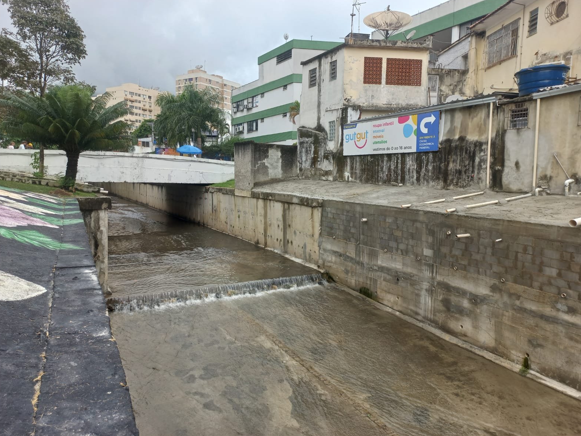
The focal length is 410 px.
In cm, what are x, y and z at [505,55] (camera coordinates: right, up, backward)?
(870, 657, -1668)

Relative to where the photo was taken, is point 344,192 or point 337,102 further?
point 337,102

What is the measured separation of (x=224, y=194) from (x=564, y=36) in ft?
53.3

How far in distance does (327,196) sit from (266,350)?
7330mm

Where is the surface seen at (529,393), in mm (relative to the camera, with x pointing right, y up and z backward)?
(4182, -3061, -7201)

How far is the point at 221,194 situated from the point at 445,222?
1555 centimetres

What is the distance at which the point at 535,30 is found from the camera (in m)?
14.8

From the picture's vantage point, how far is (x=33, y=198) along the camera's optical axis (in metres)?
8.75

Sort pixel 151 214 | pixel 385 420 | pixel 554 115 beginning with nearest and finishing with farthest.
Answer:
pixel 385 420
pixel 554 115
pixel 151 214

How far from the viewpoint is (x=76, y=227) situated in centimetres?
638

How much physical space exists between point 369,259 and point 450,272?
9.73ft

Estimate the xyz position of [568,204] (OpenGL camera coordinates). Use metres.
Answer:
(5.75, 0.28, -8.51)

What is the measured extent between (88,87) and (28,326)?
17.8 meters

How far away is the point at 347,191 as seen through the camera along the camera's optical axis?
15421 millimetres

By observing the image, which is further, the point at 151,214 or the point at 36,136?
the point at 151,214

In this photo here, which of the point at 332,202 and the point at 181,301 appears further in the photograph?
the point at 332,202

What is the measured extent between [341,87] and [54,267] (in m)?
16.5

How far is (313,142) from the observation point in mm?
19796

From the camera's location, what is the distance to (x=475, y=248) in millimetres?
8670

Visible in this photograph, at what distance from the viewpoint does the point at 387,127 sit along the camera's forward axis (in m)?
14.7

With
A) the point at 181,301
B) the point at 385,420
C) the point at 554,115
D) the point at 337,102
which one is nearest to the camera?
the point at 385,420

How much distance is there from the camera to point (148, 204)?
119ft

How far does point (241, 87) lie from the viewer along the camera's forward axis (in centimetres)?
4169
